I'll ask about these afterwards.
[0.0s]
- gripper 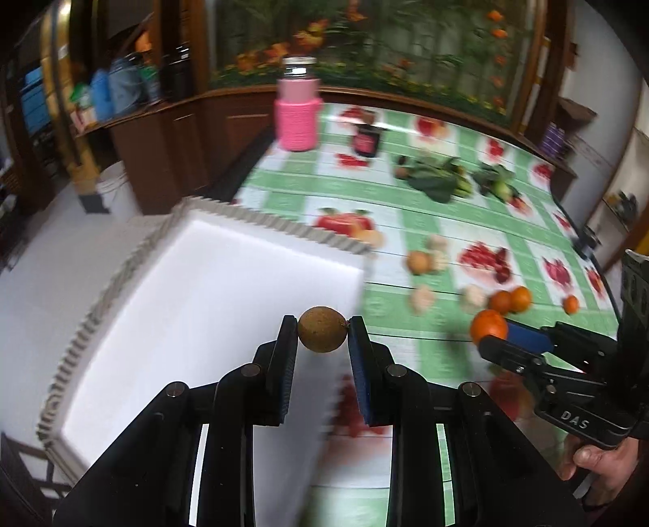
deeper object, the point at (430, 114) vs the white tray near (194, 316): The point at (430, 114).
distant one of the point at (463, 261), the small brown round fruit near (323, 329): The point at (463, 261).
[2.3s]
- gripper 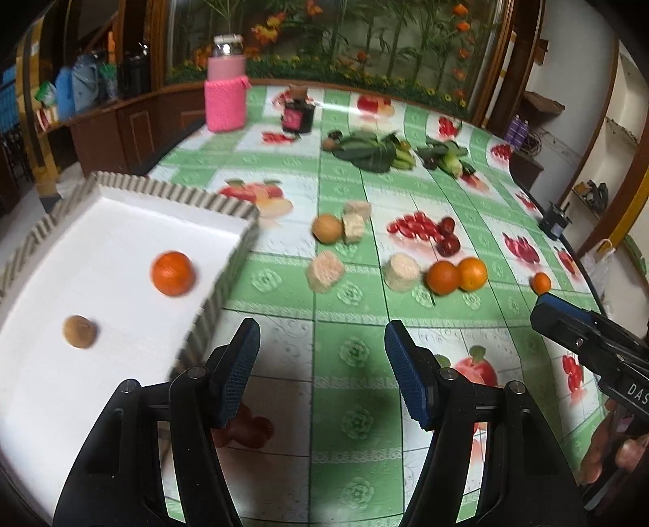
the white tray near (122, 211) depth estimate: 20 centimeters.
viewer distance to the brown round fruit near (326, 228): 22 centimeters.
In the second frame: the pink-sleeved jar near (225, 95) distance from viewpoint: 33 centimeters.
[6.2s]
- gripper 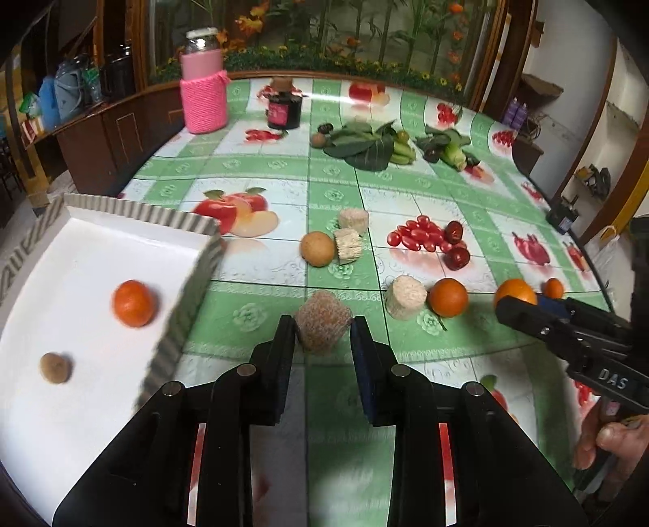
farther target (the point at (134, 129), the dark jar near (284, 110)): The point at (134, 129).
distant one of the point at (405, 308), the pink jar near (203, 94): The pink jar near (203, 94).
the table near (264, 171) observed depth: 28 centimeters.
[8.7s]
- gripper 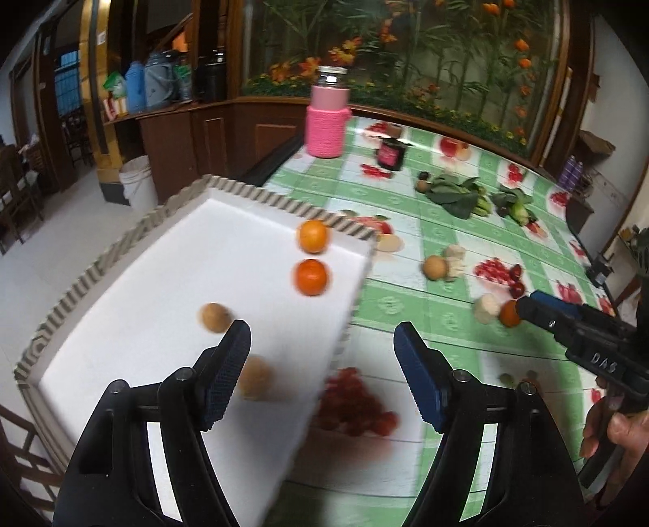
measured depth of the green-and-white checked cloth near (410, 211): 36 centimeters.
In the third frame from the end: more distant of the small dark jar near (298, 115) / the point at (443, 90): The point at (443, 90).
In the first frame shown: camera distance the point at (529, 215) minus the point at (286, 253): 13 centimeters.
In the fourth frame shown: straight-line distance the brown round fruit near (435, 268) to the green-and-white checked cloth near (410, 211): 14 centimeters.
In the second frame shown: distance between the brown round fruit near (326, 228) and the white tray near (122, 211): 22 centimeters.
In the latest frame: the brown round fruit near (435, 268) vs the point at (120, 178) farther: The point at (120, 178).
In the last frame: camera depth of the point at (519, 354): 20 centimeters.
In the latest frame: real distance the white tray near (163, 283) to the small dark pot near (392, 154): 44 centimeters.
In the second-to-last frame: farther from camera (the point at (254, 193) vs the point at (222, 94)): The point at (222, 94).
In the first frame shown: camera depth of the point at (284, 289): 24 centimeters.
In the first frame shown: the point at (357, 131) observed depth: 43 centimeters.
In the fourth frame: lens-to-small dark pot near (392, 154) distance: 44 centimeters.
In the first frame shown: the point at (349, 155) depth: 45 centimeters.
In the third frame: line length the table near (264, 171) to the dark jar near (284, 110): 15 centimeters.
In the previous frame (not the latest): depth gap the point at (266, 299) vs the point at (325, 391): 4 centimeters.
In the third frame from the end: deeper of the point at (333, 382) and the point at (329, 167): The point at (329, 167).
